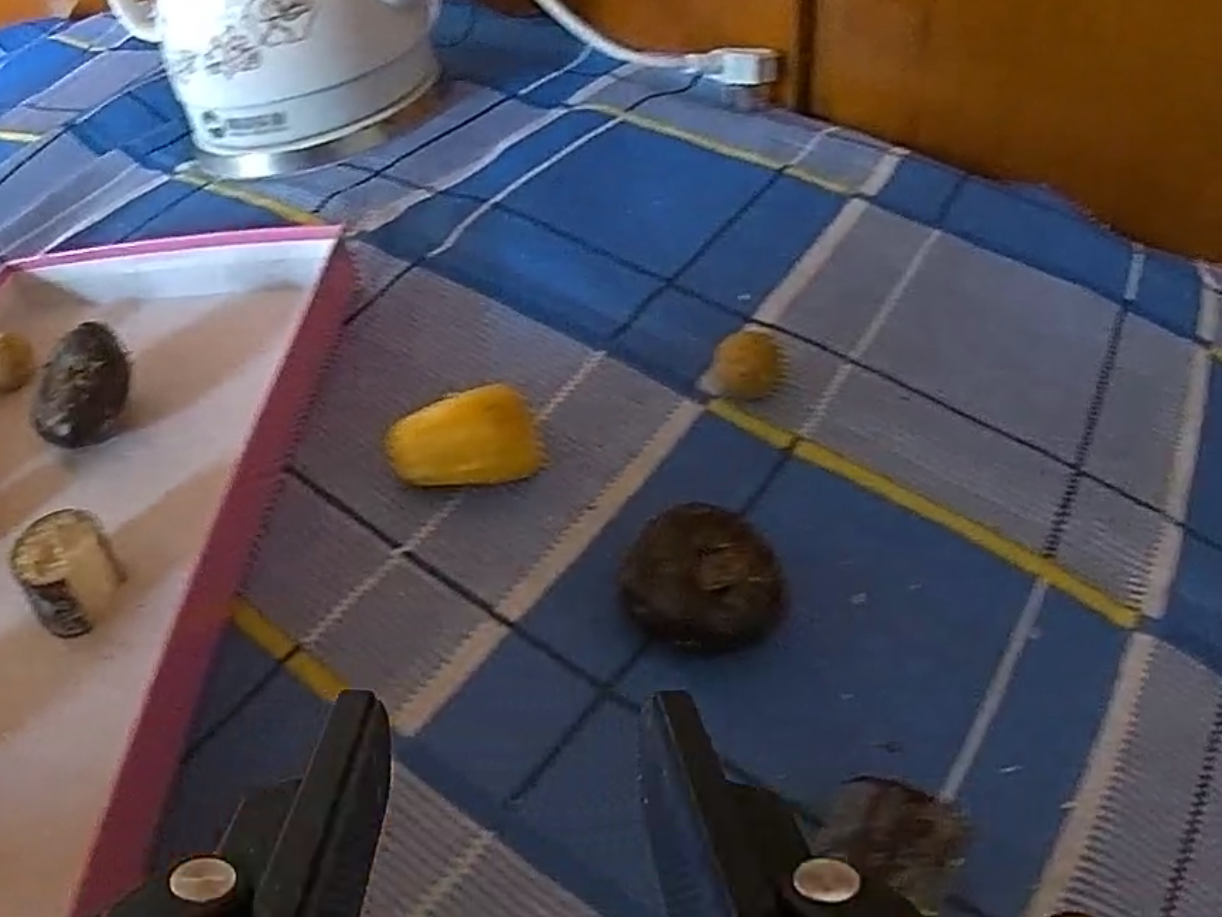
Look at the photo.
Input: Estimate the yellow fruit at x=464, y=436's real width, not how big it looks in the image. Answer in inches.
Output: Around 1.2 inches, I'd say.
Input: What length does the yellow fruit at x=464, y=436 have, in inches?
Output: It measures roughly 1.9 inches.
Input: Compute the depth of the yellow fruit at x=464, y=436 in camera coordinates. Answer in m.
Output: Roughly 0.262 metres from the viewpoint.
